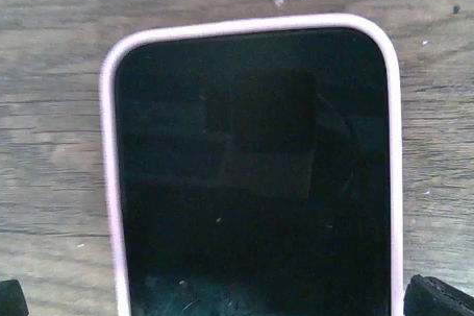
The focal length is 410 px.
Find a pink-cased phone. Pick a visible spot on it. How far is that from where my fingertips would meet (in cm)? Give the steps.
Where the fingertips would meet: pixel (214, 303), depth ≈ 9.5 cm
Pink-cased phone: pixel (254, 215), depth ≈ 10.8 cm
Ahead = object depth − fingertip depth = 10.8 − 9.5 = 1.3 cm
Right of the fingertips ≈ 1.1 cm
Down from the fingertips ≈ -1.9 cm
Total distance = √(ahead² + right² + down²) = √(1.3² + 1.1² + (-1.9)²) = 2.6 cm
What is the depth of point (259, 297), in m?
0.111
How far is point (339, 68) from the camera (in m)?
0.100
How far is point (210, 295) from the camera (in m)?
0.113
